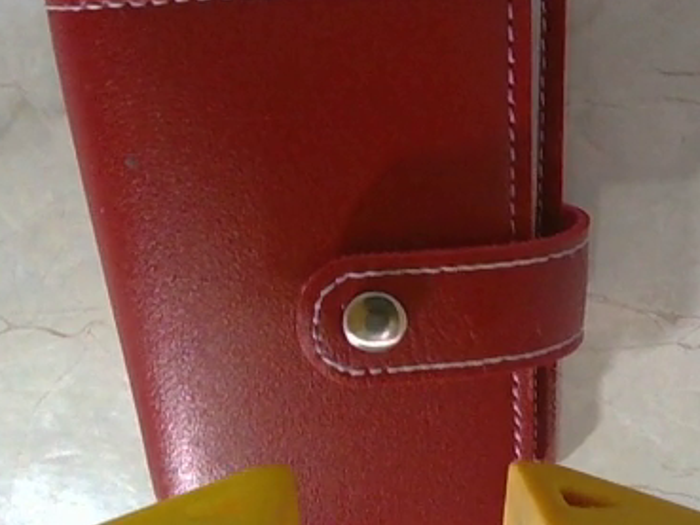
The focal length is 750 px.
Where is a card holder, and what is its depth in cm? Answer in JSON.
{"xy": [340, 241], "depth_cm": 11.6}
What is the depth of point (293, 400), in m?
0.127
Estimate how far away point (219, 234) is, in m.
0.116
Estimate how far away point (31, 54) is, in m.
0.129
